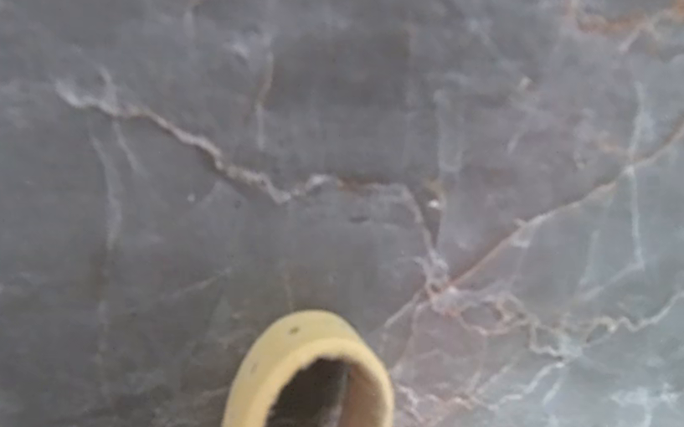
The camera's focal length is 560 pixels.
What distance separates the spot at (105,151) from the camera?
0.068 m
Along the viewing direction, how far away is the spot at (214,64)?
0.071 m
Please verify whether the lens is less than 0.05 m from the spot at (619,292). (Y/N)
N
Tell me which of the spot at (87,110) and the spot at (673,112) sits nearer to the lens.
The spot at (87,110)
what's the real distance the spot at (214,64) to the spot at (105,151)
0.017 m
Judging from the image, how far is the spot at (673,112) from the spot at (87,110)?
0.086 m
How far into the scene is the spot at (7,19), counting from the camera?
0.062 m
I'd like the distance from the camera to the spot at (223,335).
0.077 m
